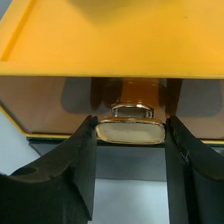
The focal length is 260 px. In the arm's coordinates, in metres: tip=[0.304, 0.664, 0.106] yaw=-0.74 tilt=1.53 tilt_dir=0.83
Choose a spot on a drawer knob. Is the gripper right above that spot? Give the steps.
Drawer knob: at (130, 134)
Where the gripper would land: (130, 122)
Error right in the image ~ 0.001 m
Error up in the image ~ -0.014 m
Image right, in the arm's axes = (cos(yaw), sin(yaw)) = (cos(-0.74), sin(-0.74)) = (0.738, -0.674)
Image up, in the arm's axes = (-sin(yaw), cos(yaw)) = (0.674, 0.738)
Move = error right * image right + error up * image up = 0.001 * (0.738, -0.674) + (-0.014) * (0.674, 0.738) = (-0.009, -0.011) m
Goal = tip + move = (0.304, 0.664) + (-0.009, -0.011) = (0.295, 0.653) m
Length of the move = sqrt((-0.009)**2 + (-0.011)**2) = 0.014 m
Lined up (within 0.02 m)? 0.014 < 0.02, so yes
